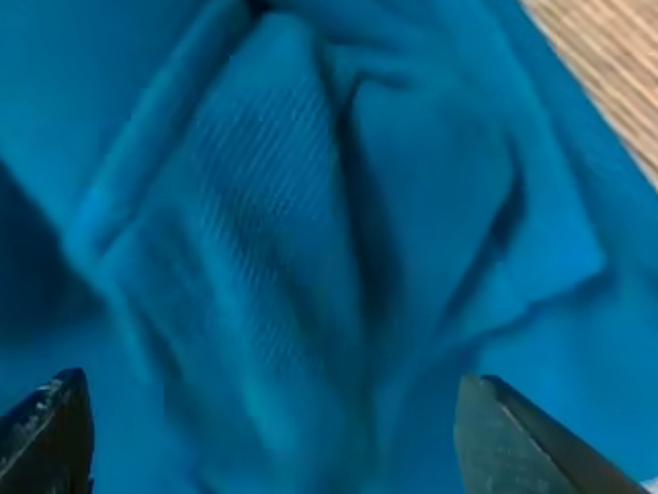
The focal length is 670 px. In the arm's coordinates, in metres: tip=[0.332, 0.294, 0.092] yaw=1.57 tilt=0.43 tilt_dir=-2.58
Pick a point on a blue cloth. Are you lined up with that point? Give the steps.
Blue cloth: at (179, 132)
Going straight down, the gripper lands at: (366, 270)
Error right in the image ≈ -0.043 m
Error up in the image ≈ 0.037 m
Image right, in the arm's axes = (cos(yaw), sin(yaw)) = (cos(1.57), sin(1.57)) = (0.001, 1.000)
Image up, in the arm's axes = (-sin(yaw), cos(yaw)) = (-1.000, 0.001)
Move = error right × image right + error up × image up = -0.043 × (0.001, 1.000) + 0.037 × (-1.000, 0.001) = (-0.037, -0.043) m
New position = tip + move = (0.332, 0.294) + (-0.037, -0.043) = (0.295, 0.251) m
Length of the move = √((-0.037)² + (-0.043)²) = 0.057 m
Lined up (within 0.02 m)? 0.057 ≥ 0.02, so no
